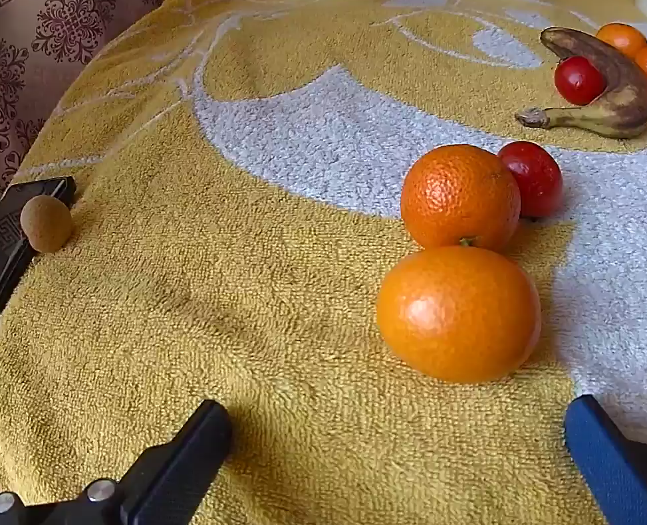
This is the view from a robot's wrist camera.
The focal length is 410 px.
Operator: How far into the scene is the brown-spotted banana at pixel (630, 96), counting from the camera in cm?
Robot: 15.5
Operator: For this photo, is the spot at (248, 444) or the red fruit at pixel (532, 177) closer to the camera?
Robot: spot at (248, 444)
Operator: quick q: the spot at (330, 241) farther from cam than the spot at (378, 104)?
Robot: nope
Operator: Please tell me the depth of the spot at (433, 22) as seen from the camera. Measure in cm.
Robot: 25.4
Operator: Estimate the real-world distance between the spot at (433, 22) and the brown-spotted banana at pixel (630, 96). Measure in cm.
Robot: 15.4
Operator: What's the camera's distance to the spot at (461, 204) in cm?
Robot: 11.3
Operator: From where the camera sits, does the spot at (520, 105) lie nearer than the spot at (499, 480)?
Robot: nope
